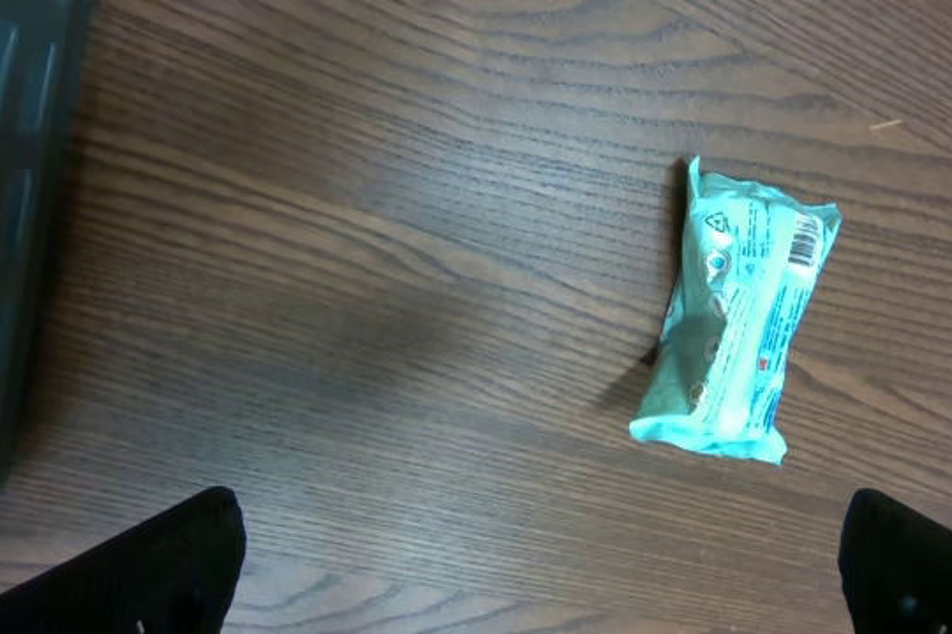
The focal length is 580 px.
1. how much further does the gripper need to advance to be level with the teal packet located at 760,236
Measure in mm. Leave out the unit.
161
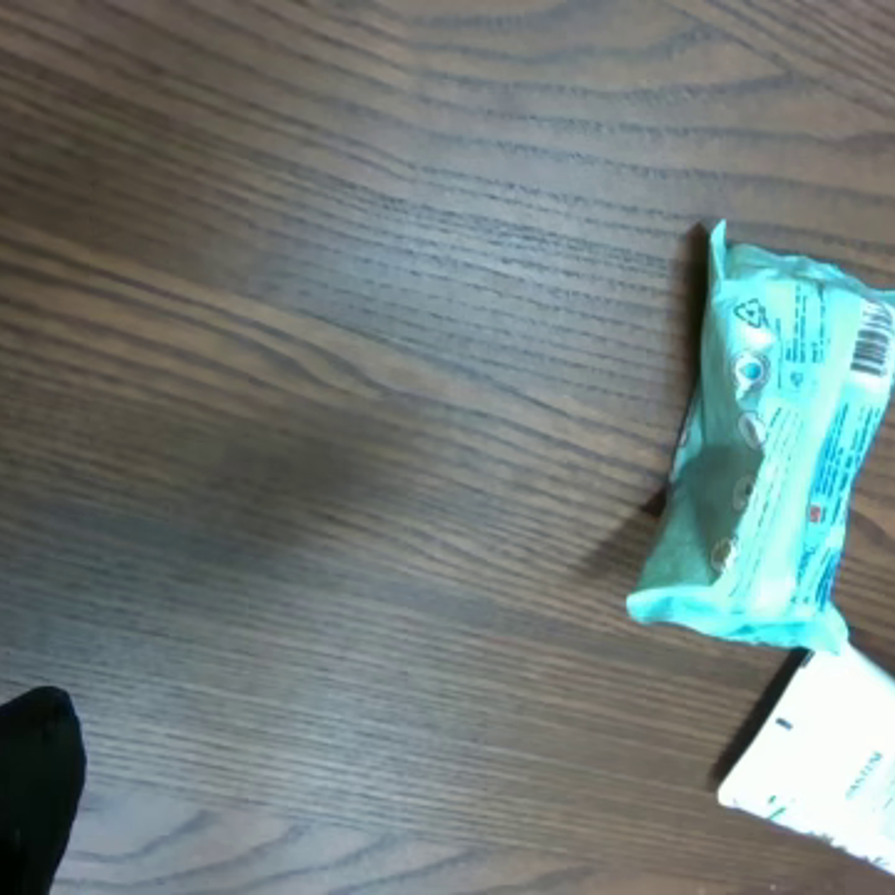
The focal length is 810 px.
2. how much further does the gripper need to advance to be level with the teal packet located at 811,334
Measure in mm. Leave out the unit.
161
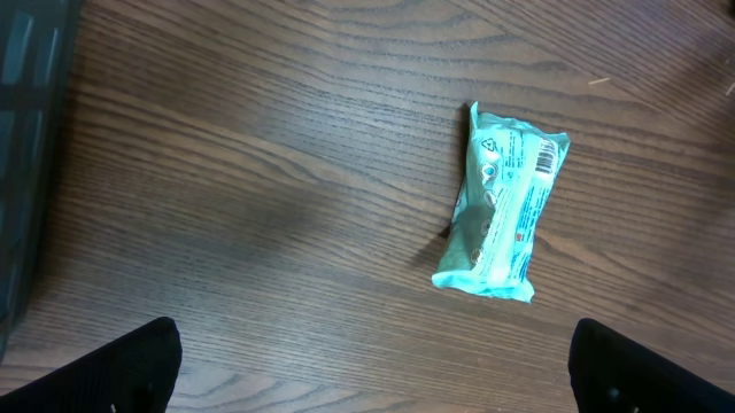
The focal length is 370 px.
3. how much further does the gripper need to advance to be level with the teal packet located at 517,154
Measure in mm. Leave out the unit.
161
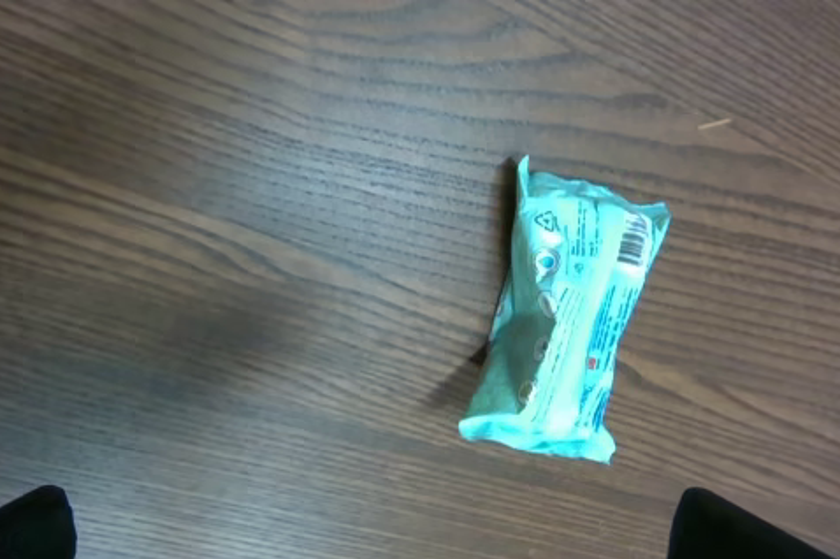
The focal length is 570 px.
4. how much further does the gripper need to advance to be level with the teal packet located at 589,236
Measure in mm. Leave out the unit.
161
